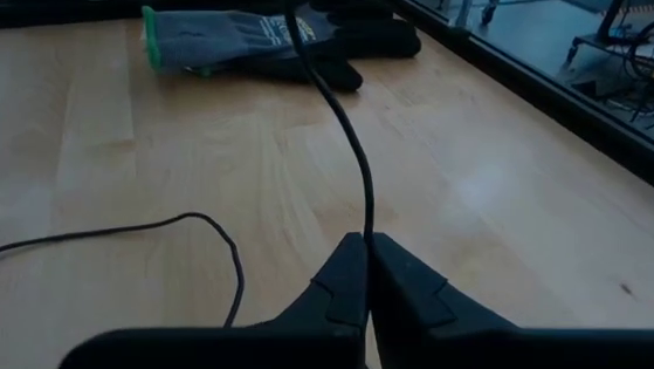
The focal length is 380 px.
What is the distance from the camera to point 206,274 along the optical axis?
0.18 m

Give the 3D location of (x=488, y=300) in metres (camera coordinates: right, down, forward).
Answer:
(0.075, 0.054, 0.175)

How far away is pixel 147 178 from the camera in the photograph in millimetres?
224

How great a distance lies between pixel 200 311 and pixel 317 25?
276mm

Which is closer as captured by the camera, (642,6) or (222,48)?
(222,48)

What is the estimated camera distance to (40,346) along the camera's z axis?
0.15 m

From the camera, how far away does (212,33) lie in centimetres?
31.4

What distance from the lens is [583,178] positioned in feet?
0.81

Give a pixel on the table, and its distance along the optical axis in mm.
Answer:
[192,220], 202 mm

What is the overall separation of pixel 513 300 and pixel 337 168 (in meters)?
0.12

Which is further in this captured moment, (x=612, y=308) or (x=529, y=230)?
(x=529, y=230)

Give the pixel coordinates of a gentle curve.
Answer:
(327, 83)

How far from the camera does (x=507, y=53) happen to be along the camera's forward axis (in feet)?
1.12

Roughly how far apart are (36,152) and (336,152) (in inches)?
7.38

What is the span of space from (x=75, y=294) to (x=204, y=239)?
0.06 m

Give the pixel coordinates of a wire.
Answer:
[369,195]

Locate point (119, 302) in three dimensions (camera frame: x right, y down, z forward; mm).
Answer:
(-90, 52, 165)

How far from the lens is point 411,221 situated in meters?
0.21

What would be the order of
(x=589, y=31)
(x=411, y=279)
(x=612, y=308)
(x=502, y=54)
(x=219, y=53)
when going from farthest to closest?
1. (x=589, y=31)
2. (x=502, y=54)
3. (x=219, y=53)
4. (x=612, y=308)
5. (x=411, y=279)

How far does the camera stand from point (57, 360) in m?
0.15
